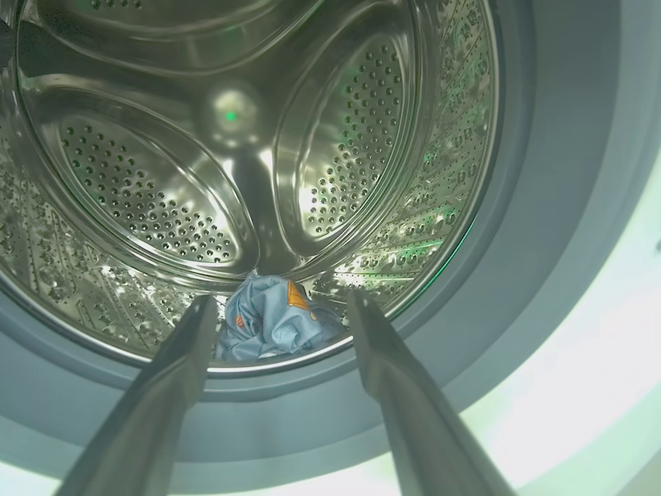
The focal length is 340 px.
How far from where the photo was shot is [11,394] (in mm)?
141

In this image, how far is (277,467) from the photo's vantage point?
18.3 cm

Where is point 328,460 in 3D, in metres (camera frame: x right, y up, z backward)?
(-0.001, -0.118, -0.189)

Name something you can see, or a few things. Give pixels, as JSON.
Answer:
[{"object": "steel drum", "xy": [147, 186]}]

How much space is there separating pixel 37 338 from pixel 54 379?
2.7cm

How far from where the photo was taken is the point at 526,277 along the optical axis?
165mm

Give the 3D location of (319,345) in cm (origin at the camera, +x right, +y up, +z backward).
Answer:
(-0.8, -7.2, -25.1)

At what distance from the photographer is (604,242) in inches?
5.96

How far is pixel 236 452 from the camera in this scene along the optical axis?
7.12 inches

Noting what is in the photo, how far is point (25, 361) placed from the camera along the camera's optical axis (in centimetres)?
15.7

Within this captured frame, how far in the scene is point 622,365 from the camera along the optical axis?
7.58 inches

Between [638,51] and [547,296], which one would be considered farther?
[547,296]

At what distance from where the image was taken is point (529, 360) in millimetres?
183

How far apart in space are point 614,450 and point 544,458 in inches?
1.93

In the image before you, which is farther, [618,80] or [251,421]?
[251,421]

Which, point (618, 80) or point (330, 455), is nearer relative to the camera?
point (618, 80)

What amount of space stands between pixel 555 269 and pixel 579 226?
0.02 m

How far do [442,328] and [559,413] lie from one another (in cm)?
8.2
